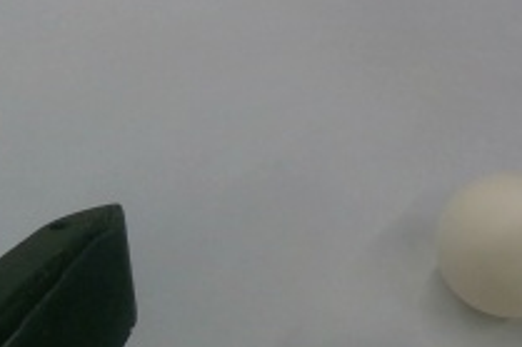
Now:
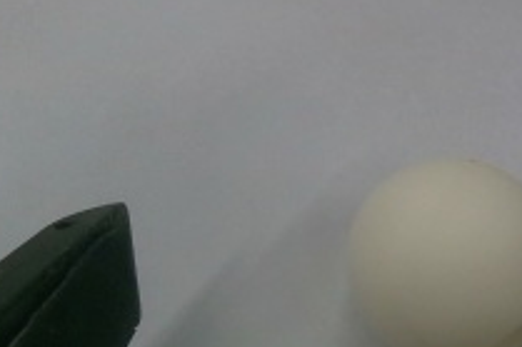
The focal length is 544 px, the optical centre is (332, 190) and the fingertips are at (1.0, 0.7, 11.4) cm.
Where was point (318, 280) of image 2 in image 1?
[405, 267]
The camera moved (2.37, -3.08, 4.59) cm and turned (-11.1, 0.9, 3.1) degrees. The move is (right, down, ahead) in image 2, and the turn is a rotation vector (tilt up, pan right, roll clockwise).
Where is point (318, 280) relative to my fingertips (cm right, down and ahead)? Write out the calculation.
Match in image 1: (405, 267)
Lens distortion: small
With the camera's turn undone = (405, 267) rotated by (11.1, -0.9, -3.1) degrees = (397, 157)
Parallax in y = 157 - 280 = -123 px
Pixels from centre = 157 - 190 = -33 px
Depth = (focal length * move down - pixels from centre * move ahead) / parallax = (544 * (-3.08) - (-33) * 4.59) / (-123) = (-1675.52 - (-151.47)) / (-123) = -1524.05 / (-123) = 12.4 cm
Right of the camera = (x - centre x) * depth / focal length = (318 - 332) * 12.4 / 544 = -0.3 cm
Down from the camera = (y - centre y) * depth / focal length = (280 - 190) * 12.4 / 544 = 2.1 cm
From the fingertips = (right, down, depth) - fingertips = (-0.3, 2.1, 12.4) - (1.0, 0.7, 11.4) = (-1.3, 1.4, 1.0) cm
Between the fingers? maybe
